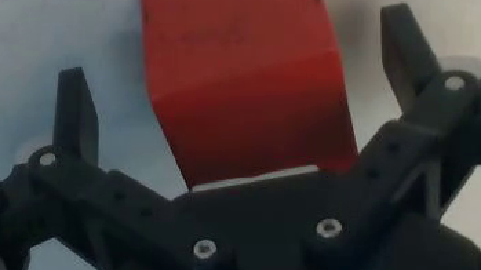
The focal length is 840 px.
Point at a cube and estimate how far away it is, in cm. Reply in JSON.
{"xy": [243, 61], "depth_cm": 21.3}
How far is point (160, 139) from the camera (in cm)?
29.7
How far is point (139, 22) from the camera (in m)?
0.26
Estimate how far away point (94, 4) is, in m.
0.25
